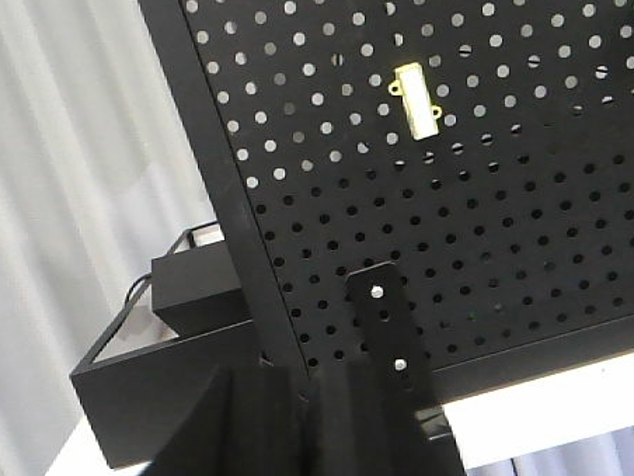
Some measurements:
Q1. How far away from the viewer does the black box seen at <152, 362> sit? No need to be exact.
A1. It's 0.43 m away.

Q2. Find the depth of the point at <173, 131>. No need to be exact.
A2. About 1.17 m.

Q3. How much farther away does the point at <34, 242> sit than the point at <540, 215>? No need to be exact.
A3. About 0.74 m.

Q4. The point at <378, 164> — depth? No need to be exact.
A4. About 0.37 m from the camera.

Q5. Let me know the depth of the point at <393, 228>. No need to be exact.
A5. Around 0.38 m.

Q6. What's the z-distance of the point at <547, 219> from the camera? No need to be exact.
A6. Maybe 0.38 m.

